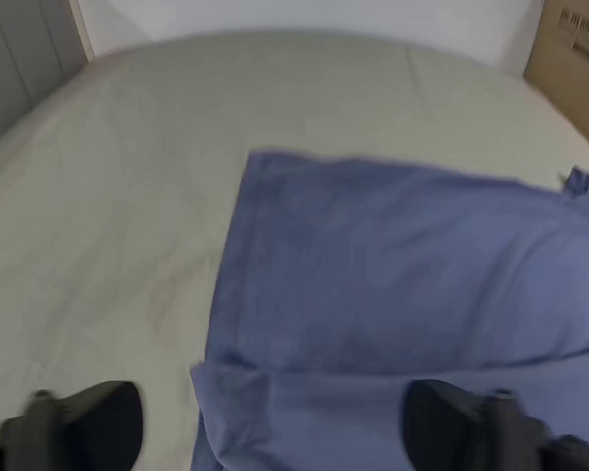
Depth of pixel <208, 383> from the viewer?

Around 16 cm

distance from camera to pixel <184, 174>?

Around 28 cm

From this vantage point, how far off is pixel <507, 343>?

Around 18 cm

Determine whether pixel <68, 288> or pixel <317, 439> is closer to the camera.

Pixel <317, 439>

